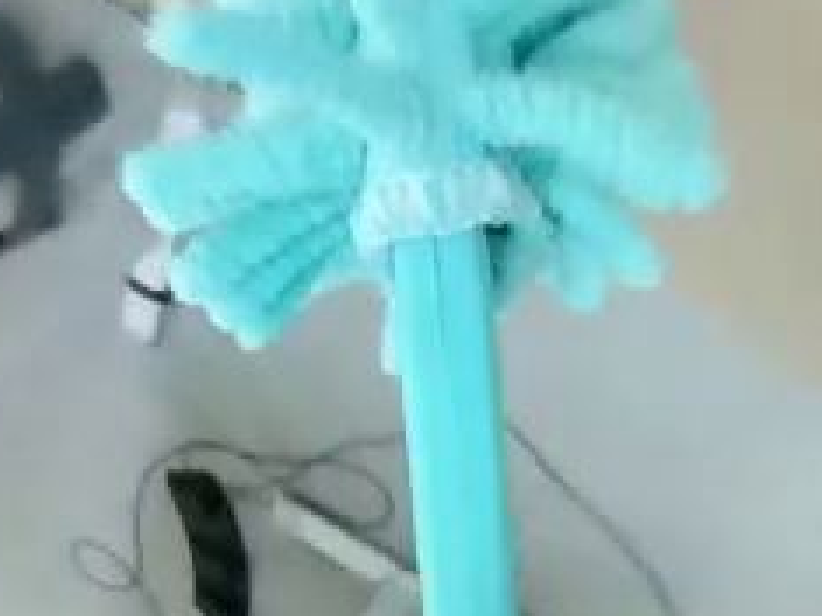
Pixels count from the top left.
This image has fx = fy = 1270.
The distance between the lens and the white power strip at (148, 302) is 185.6 cm.
